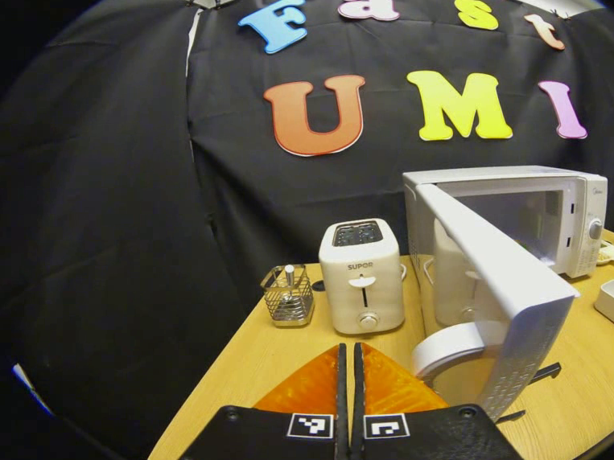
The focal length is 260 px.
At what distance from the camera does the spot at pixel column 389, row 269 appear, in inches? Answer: From the lens, the spot at pixel column 389, row 269 is about 13.0 inches away.
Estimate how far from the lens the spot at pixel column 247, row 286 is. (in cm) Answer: Measured from the camera, the spot at pixel column 247, row 286 is 81.5 centimetres away.
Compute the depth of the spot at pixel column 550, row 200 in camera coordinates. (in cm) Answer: The distance from the camera to the spot at pixel column 550, row 200 is 32.1 centimetres.
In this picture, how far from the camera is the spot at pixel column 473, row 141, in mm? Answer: The distance from the camera to the spot at pixel column 473, row 141 is 632 millimetres.
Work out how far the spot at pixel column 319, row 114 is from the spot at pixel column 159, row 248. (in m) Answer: Measured in 3D, the distance from the spot at pixel column 319, row 114 to the spot at pixel column 159, row 248 is 0.611 metres.
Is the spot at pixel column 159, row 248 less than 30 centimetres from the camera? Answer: no
